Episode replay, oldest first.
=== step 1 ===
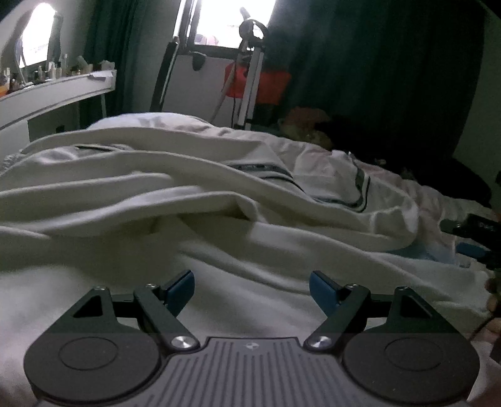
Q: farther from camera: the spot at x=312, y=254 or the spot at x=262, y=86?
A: spot at x=262, y=86
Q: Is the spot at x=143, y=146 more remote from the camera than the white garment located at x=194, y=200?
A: Yes.
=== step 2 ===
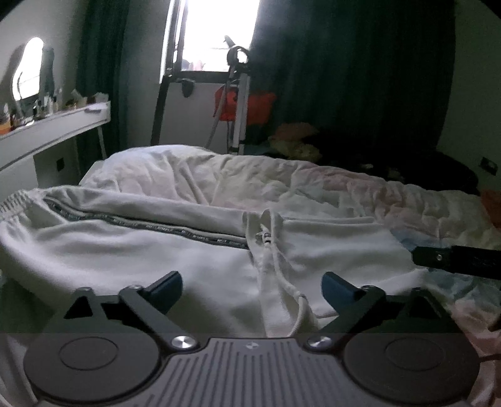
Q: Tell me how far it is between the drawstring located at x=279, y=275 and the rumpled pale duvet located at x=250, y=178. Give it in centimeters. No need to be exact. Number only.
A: 37
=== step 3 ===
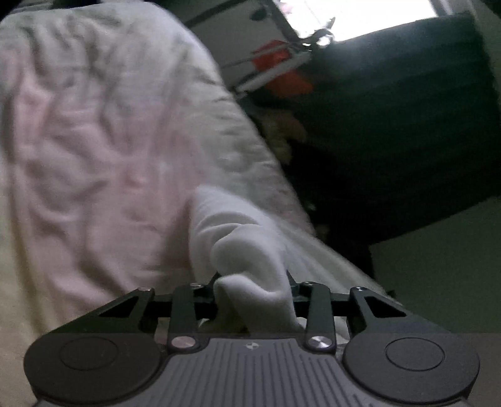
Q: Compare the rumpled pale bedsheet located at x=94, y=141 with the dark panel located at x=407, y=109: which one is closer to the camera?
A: rumpled pale bedsheet
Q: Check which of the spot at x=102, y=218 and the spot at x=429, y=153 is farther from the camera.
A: spot at x=429, y=153
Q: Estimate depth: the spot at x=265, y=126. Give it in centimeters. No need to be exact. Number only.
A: 133
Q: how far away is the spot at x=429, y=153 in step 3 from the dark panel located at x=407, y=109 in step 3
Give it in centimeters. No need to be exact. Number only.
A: 41
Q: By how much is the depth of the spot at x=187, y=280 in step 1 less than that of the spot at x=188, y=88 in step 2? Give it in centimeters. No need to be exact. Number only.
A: 140
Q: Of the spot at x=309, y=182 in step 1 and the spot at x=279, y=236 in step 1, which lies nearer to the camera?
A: spot at x=279, y=236 in step 1
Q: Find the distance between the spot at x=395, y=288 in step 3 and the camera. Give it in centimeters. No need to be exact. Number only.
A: 159
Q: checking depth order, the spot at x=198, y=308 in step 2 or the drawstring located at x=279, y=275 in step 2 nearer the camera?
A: spot at x=198, y=308 in step 2
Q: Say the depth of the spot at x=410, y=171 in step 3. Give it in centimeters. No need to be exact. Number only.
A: 153
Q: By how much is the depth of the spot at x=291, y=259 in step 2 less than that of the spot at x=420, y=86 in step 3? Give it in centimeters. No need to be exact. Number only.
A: 83
